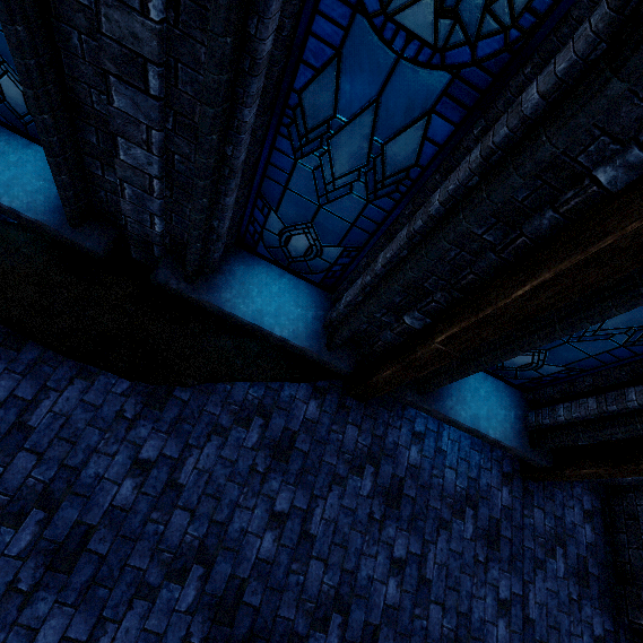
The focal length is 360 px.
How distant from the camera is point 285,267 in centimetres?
429

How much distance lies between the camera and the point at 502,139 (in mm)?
2039

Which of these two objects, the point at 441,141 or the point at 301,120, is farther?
the point at 301,120

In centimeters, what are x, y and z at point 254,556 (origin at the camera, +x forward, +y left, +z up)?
(363, 67, -236)

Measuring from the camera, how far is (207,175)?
104 inches

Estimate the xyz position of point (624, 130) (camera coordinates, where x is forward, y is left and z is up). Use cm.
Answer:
(189, -157, 99)

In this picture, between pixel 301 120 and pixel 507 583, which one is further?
pixel 507 583

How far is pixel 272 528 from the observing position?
12.4ft

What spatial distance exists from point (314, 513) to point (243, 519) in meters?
0.79

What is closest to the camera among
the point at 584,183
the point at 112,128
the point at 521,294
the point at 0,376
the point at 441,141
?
the point at 584,183

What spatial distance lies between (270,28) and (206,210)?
55.5 inches

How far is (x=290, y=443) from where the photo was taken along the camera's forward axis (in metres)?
4.23

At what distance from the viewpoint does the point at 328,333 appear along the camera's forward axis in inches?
169

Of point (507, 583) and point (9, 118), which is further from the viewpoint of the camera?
point (507, 583)

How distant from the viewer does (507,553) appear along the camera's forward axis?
4669 mm

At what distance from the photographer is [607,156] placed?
6.60ft

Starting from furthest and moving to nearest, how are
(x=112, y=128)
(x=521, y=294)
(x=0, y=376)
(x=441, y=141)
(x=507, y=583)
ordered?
1. (x=507, y=583)
2. (x=0, y=376)
3. (x=112, y=128)
4. (x=441, y=141)
5. (x=521, y=294)

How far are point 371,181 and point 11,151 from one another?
3761mm

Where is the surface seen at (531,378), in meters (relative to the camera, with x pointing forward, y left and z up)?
(4.63, -2.67, -0.72)

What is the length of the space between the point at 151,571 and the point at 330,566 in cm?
176

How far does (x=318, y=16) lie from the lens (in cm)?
221

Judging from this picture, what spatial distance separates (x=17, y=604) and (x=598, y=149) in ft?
17.0

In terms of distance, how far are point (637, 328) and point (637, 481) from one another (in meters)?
3.25
